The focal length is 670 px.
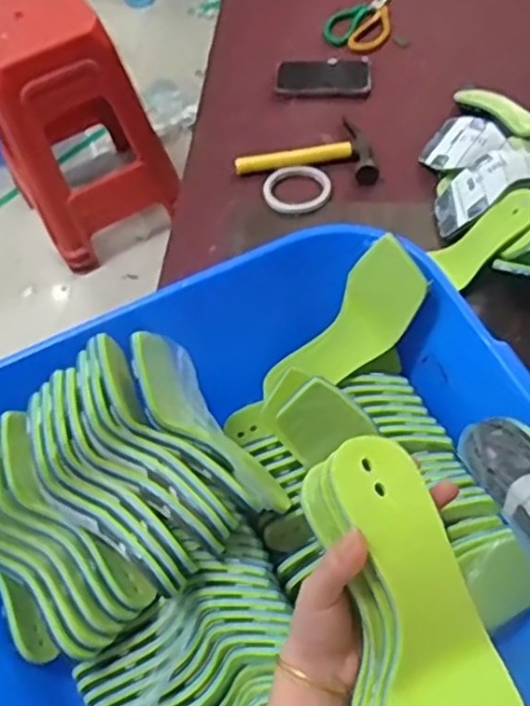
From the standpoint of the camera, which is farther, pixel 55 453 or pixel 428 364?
pixel 428 364

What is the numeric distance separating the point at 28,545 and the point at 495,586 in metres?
0.439

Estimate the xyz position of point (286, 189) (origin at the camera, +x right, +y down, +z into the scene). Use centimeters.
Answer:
(3.8, -22.4, 101.9)

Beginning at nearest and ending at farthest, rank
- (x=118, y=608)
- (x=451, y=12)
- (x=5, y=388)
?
(x=118, y=608)
(x=5, y=388)
(x=451, y=12)

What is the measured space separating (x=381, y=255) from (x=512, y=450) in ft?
1.042

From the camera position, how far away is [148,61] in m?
2.453

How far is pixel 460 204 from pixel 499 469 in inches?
22.70

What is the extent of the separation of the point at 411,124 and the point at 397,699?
906 mm

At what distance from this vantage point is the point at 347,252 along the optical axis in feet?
2.421

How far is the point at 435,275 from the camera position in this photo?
682mm

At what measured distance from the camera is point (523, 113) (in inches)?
39.60

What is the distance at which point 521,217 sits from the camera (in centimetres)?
85.9

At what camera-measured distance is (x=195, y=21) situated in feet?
8.006

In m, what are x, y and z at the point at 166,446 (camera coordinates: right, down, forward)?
(-0.092, 0.093, 0.661)

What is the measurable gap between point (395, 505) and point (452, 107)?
0.840 meters

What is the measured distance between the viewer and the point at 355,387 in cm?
71.5

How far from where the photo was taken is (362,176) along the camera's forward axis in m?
1.011

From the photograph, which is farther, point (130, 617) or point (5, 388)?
point (5, 388)

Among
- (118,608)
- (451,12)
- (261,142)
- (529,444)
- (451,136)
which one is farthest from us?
(451,12)

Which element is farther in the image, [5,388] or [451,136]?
[451,136]

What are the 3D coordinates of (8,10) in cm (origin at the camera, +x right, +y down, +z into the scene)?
(-51.7, -69.3, 165.3)

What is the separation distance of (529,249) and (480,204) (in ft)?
0.383

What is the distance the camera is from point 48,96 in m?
1.626
